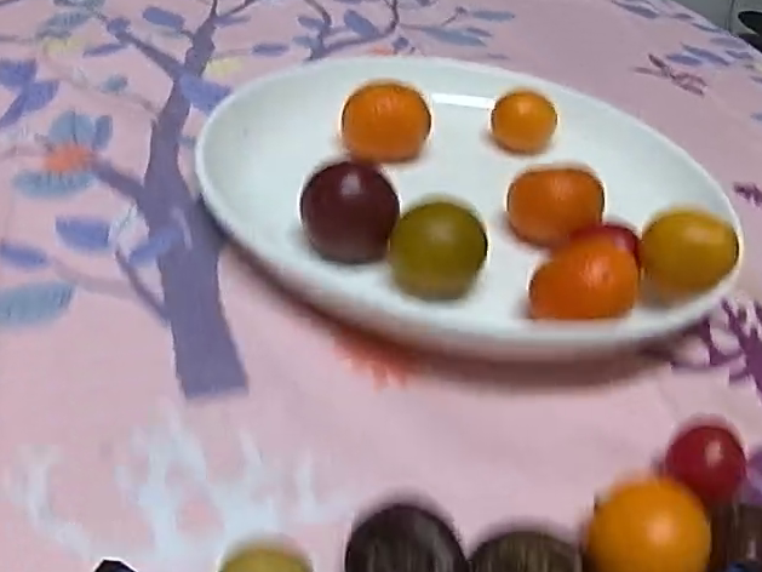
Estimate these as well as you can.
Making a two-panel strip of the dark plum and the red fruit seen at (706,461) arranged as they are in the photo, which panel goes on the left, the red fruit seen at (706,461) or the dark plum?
The dark plum.

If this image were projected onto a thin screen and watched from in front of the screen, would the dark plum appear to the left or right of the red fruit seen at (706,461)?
Left.

